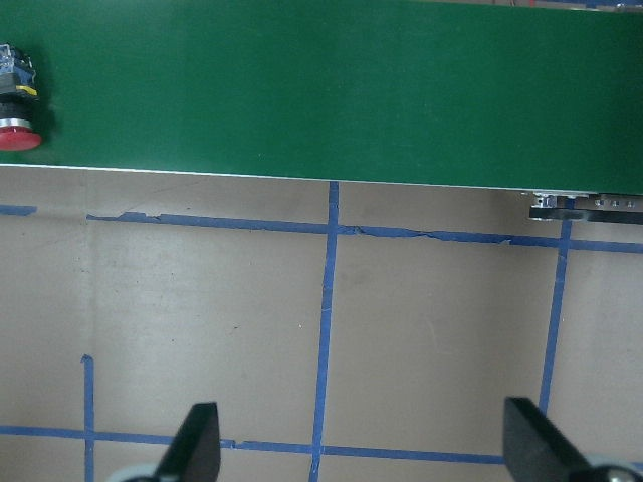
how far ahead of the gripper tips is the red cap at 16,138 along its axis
22.7 centimetres in the pointing direction.

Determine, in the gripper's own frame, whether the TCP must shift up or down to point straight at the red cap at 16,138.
It's up.

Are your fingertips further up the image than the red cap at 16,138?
No.

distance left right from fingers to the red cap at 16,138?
Should be 25.9 centimetres to the left.

